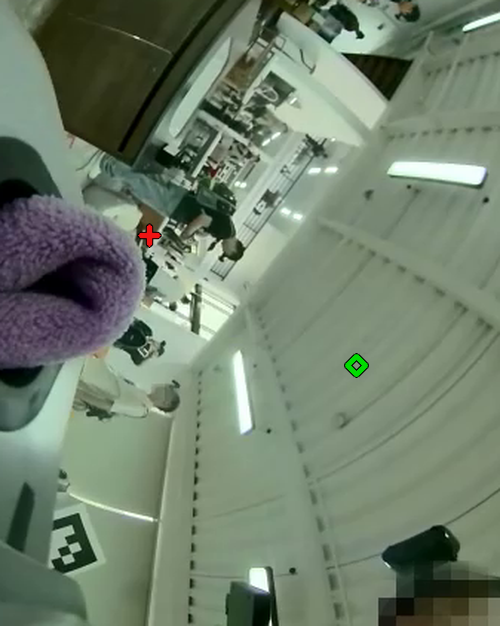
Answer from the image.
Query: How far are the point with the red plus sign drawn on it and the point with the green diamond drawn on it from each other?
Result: approximately 10.0 feet
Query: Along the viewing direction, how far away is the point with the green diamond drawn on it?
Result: approximately 6.9 feet
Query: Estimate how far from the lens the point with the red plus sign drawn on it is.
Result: approximately 9.5 feet
